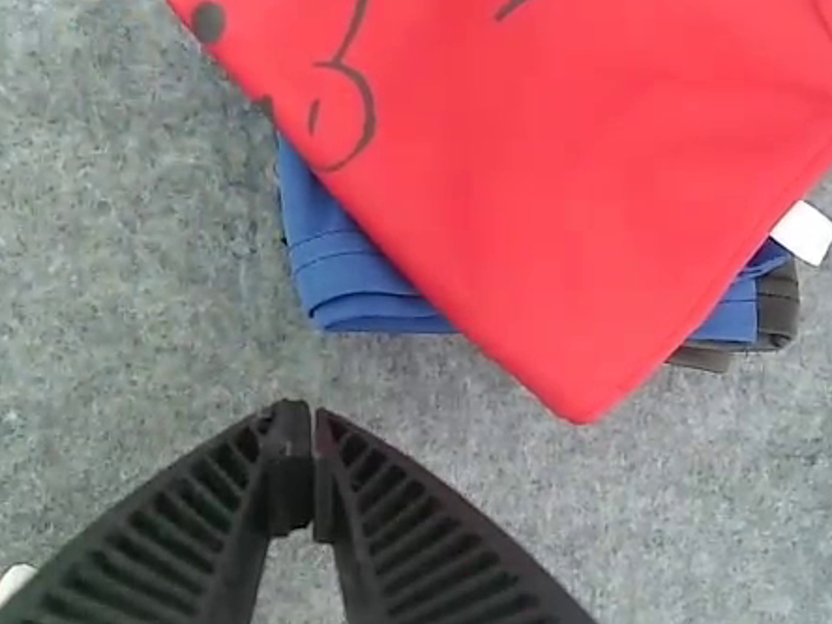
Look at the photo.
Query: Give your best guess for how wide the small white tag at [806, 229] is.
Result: 1.5 cm
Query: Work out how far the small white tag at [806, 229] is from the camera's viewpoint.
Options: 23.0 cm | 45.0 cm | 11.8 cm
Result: 23.0 cm
